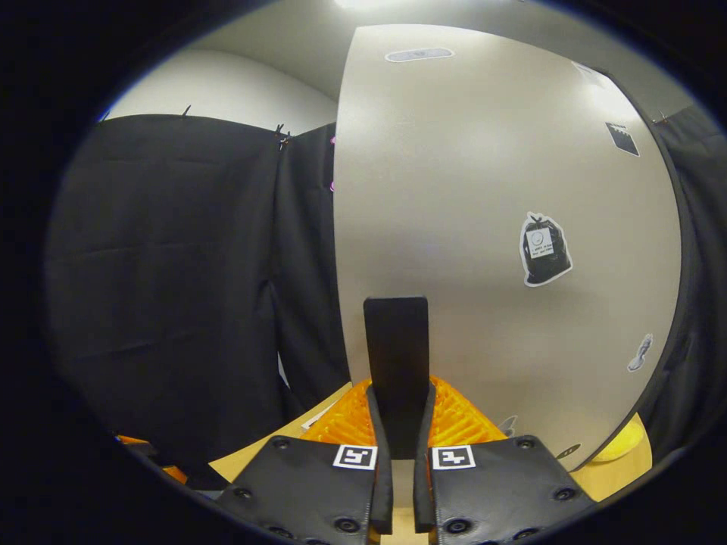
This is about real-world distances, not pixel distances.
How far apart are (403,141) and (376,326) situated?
0.136 meters

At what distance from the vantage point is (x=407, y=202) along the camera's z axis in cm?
14.5

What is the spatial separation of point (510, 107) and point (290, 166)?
110.3cm

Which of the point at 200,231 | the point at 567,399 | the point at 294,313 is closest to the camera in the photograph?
the point at 567,399

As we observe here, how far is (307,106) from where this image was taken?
1.221 meters

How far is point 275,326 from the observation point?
45.20 inches

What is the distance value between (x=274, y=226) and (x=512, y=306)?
110.4 cm

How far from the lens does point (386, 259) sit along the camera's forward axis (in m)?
0.153

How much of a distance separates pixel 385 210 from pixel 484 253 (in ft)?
0.228

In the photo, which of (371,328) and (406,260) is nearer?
(371,328)

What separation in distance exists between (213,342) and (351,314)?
1053mm

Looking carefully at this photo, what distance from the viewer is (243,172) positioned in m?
1.002

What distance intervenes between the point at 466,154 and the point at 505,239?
6.8cm

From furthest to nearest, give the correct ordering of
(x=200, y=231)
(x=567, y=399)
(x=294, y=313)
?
(x=294, y=313)
(x=200, y=231)
(x=567, y=399)

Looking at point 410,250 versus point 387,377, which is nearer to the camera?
point 387,377

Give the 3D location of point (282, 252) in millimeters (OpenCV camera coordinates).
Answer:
(-375, -104, 1071)

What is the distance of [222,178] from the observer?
3.041 feet

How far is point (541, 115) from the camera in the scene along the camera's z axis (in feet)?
0.327

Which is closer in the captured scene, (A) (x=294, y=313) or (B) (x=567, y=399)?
(B) (x=567, y=399)

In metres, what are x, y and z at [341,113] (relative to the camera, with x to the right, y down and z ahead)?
(-0.024, -0.147, 0.157)

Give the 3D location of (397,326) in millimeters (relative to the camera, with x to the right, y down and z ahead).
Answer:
(17, 32, 120)

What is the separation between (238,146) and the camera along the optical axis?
96.0cm

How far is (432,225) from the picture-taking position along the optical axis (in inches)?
5.56
